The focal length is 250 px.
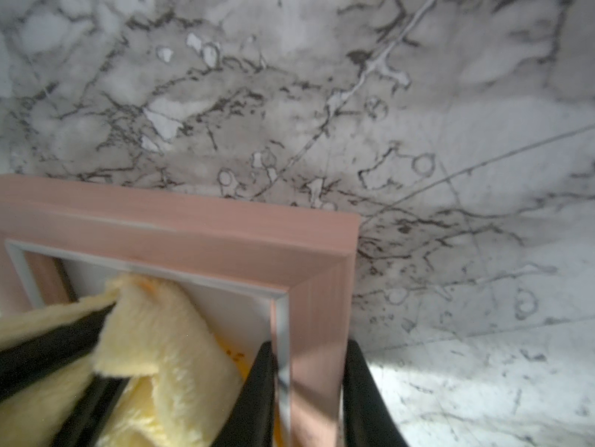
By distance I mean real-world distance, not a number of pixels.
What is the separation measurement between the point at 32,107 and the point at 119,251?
5.5cm

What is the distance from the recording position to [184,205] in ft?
0.269

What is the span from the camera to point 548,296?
0.066 meters

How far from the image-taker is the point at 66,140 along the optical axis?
9.0 cm

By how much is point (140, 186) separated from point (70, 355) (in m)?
0.051

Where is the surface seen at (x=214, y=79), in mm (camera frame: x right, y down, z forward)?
(-22, -36, 68)

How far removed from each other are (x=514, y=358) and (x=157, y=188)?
0.127 meters

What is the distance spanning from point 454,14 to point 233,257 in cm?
7.4

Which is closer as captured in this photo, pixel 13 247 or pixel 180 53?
pixel 180 53

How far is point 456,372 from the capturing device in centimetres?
8.3

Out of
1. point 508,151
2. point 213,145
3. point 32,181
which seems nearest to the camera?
point 508,151

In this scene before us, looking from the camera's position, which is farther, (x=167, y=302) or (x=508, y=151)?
(x=167, y=302)

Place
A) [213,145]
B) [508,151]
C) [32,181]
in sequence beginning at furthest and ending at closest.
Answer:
[32,181] > [213,145] > [508,151]

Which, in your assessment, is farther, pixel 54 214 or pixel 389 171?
pixel 54 214

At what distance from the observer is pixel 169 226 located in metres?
0.075

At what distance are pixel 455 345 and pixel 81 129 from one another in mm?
140

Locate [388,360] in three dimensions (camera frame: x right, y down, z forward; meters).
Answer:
(0.033, 0.046, 0.089)

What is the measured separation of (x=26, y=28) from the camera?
0.077 metres

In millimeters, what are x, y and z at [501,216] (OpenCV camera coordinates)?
(52, -2, 61)

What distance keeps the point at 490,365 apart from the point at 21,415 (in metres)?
0.137

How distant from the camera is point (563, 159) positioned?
0.053m

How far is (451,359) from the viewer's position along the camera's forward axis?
0.082 metres

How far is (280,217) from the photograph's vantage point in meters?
0.074
